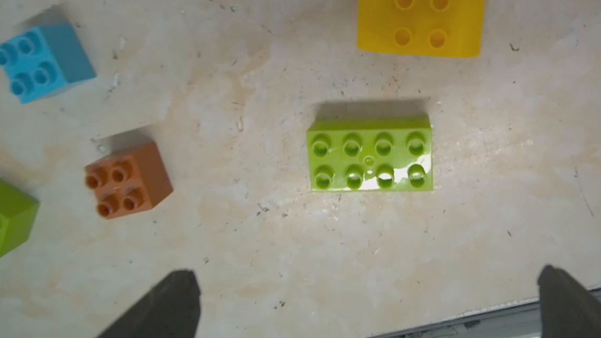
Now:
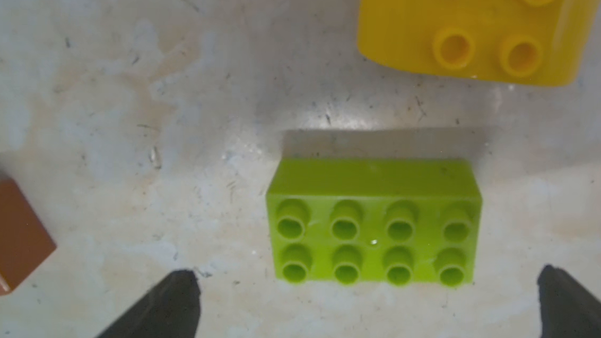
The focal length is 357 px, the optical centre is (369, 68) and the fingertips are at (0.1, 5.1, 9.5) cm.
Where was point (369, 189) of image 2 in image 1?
[365, 127]
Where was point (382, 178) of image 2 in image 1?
[373, 123]
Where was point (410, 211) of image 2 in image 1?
[388, 137]
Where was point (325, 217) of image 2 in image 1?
[340, 144]
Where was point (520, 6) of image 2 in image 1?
[432, 13]
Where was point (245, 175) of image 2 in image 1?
[293, 133]
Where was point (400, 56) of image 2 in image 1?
[376, 44]
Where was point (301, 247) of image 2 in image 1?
[326, 166]
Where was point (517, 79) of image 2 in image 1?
[437, 53]
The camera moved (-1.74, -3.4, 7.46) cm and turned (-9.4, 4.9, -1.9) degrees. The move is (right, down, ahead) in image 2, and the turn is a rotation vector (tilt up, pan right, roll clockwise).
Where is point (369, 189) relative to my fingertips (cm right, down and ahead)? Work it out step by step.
Same point in image 1: (365, 127)
Lens distortion: small
Corrected for the turn = (365, 127) rotated by (9.4, -4.9, 1.9) degrees = (334, 67)
Shift in y = 67 - 189 = -122 px
Pixels from centre = 67 - 68 = -1 px
Depth = (focal length * move down - pixels from centre * move ahead) / shift = (357 * (-3.4) - (-1) * 7.46) / (-122) = (-1213.8 - (-7.46)) / (-122) = -1206.34 / (-122) = 9.9 cm
Right of the camera ≈ 0.0 cm
Down from the camera ≈ 3.1 cm
From the fingertips = (right, down, depth) - fingertips = (0.0, 3.1, 9.9) - (0.1, 5.1, 9.5) = (-0.1, -2.0, 0.4) cm
Between the fingers? maybe
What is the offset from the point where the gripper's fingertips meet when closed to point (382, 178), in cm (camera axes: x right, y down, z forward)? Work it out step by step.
Same point in image 1: (373, 123)
Lens distortion: small
Corrected for the turn = (373, 123) rotated by (9.4, -4.9, 1.9) degrees = (342, 64)
Shift in y = 64 - 178 = -114 px
Pixels from centre = 64 - 68 = -4 px
Depth = (focal length * move down - pixels from centre * move ahead) / shift = (357 * (-3.4) - (-4) * 7.46) / (-114) = (-1213.8 - (-29.84)) / (-114) = -1183.96 / (-114) = 10.4 cm
Right of the camera ≈ 0.4 cm
Down from the camera ≈ 3.0 cm
From the fingertips = (right, down, depth) - fingertips = (0.4, 3.0, 10.4) - (0.1, 5.1, 9.5) = (0.3, -2.1, 0.9) cm
Between the fingers? no
